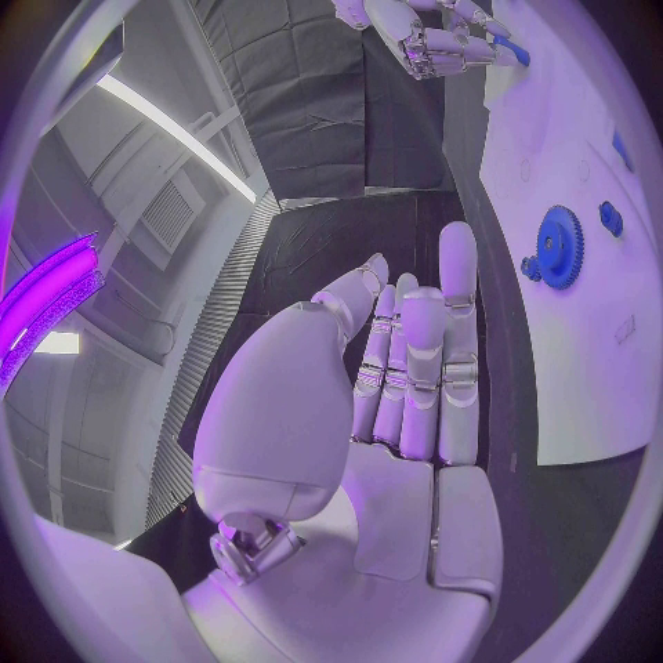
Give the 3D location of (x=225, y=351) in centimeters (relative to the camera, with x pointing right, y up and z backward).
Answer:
(-64.8, -8.4, -100.6)

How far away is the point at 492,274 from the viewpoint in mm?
271

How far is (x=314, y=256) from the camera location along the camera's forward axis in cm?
104.2

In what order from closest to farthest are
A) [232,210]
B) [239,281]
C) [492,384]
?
[492,384]
[239,281]
[232,210]

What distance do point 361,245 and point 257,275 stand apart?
26.88 inches

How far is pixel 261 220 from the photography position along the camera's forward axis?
157.9 cm

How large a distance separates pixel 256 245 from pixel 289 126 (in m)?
0.812

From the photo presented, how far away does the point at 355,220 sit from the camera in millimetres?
1053

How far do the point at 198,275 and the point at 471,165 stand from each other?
6.940ft

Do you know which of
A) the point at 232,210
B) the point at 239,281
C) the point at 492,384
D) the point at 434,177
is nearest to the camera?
the point at 492,384

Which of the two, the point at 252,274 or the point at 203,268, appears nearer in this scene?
the point at 252,274

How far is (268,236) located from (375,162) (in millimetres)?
859

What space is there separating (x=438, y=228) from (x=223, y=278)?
1660mm

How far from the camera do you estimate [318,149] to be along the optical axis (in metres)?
0.965

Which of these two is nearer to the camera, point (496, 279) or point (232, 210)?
point (496, 279)

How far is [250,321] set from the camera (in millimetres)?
1019

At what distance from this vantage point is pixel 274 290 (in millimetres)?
1049

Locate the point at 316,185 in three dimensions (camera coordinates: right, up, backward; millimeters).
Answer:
(-125, 833, -1163)

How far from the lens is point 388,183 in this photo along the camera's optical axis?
3.526ft

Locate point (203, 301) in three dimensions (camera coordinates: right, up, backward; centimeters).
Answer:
(-118.8, 23.3, -145.4)

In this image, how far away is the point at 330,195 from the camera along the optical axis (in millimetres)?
1206

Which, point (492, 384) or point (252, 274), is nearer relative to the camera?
point (492, 384)

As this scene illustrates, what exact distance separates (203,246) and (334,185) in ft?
4.953
